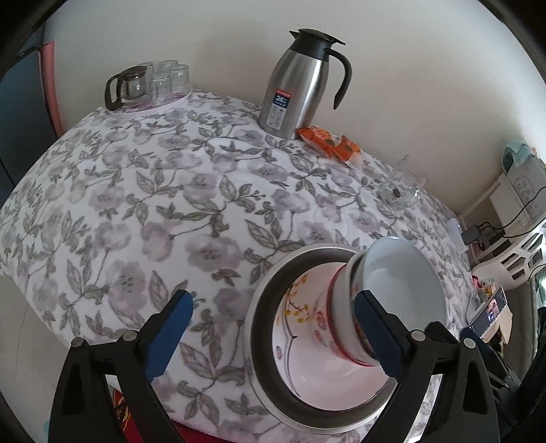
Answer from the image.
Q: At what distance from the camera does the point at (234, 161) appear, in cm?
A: 37.5 cm
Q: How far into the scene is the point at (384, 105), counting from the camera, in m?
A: 0.440 m
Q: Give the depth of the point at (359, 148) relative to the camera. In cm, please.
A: 45.9 cm
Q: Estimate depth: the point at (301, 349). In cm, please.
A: 20.4 cm
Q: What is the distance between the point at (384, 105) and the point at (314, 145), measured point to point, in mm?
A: 263 mm
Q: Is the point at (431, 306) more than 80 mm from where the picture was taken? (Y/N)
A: Y
